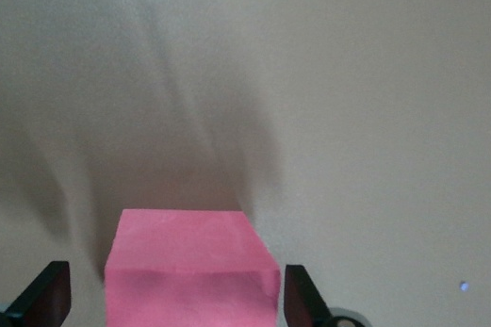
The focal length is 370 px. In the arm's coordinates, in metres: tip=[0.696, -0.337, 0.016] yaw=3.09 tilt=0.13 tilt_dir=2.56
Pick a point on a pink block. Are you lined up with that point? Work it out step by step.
Pink block: pixel (192, 275)
Spot straight below the gripper: (177, 283)
Error right in the picture ≈ 0.003 m
Error up in the picture ≈ 0.025 m
Picture right, in the arm's axes = (cos(yaw), sin(yaw)) = (cos(3.09), sin(3.09)) = (-0.999, 0.052)
Picture up, in the arm's axes = (-sin(yaw), cos(yaw)) = (-0.052, -0.999)
Move = error right × picture right + error up × picture up = 0.003 × (-0.999, 0.052) + 0.025 × (-0.052, -0.999) = (-0.004, -0.025) m
New position = tip + move = (0.696, -0.337) + (-0.004, -0.025) = (0.692, -0.362) m
Length of the move = √((-0.004)² + (-0.025)²) = 0.025 m
Lined up (within 0.02 m)? 0.025 ≥ 0.02, so no
